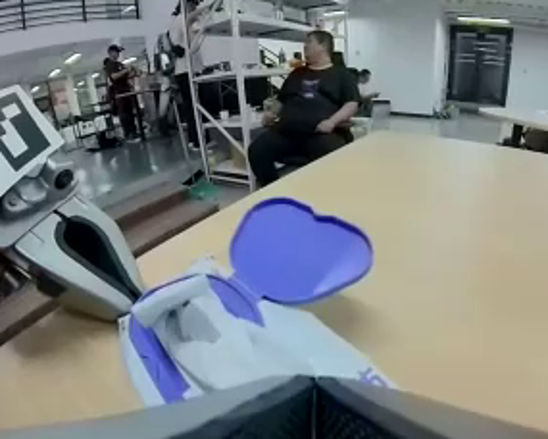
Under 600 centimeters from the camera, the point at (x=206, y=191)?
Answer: yes
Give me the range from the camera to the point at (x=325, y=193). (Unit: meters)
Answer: 0.453
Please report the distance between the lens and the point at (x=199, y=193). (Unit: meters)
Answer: 2.702
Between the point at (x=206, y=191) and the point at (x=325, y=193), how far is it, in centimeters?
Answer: 236.1
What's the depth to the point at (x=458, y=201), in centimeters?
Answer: 37.9
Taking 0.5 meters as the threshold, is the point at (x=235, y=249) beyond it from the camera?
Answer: no
